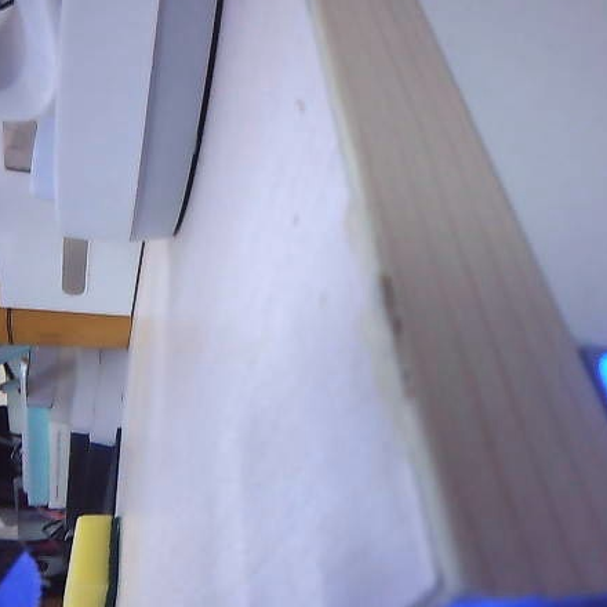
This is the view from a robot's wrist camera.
Question: How do I reposition the tool tip sideways and up or down so it's aimed at the yellow block seen at (88, 560) in mm? Tell me briefly.
Answer: Approximately 169 mm left and 303 mm down.

Question: I'd like the distance from the camera to the yellow block seen at (88, 560). I need it in mm. Tell me briefly.
Answer: Close to 445 mm.

